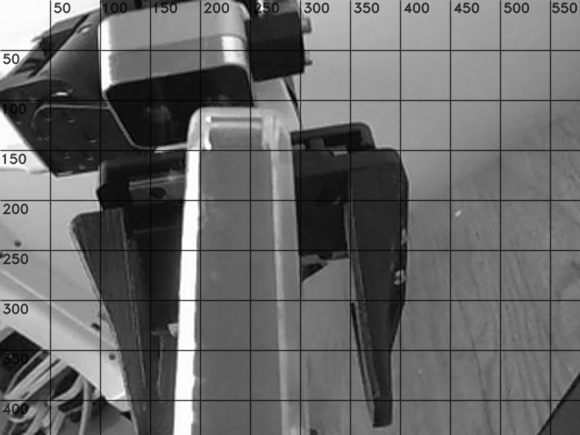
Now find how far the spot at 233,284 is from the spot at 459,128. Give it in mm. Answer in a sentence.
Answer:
A string stretched from the spot at 459,128 to the spot at 233,284 would measure 768 mm.
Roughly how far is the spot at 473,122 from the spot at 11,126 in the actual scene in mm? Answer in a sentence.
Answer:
The distance separating the spot at 473,122 and the spot at 11,126 is roughly 568 mm.
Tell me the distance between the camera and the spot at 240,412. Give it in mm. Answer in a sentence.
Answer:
The z-distance from the camera to the spot at 240,412 is 60 mm.
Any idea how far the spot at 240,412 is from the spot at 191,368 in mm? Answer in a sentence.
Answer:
The distance of the spot at 240,412 from the spot at 191,368 is about 6 mm.
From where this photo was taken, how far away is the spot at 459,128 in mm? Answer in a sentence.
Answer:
Measured from the camera, the spot at 459,128 is 803 mm away.
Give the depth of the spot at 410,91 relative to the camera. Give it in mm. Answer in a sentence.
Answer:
The spot at 410,91 appears at a camera distance of 783 mm.
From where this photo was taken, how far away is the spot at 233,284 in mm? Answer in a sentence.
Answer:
The distance between the lens and the spot at 233,284 is 68 mm.
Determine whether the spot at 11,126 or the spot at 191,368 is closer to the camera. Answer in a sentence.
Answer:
Between the spot at 11,126 and the spot at 191,368, the lens is nearest to the spot at 191,368.
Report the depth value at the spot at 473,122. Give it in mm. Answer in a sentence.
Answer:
The spot at 473,122 has a depth from the camera of 800 mm.
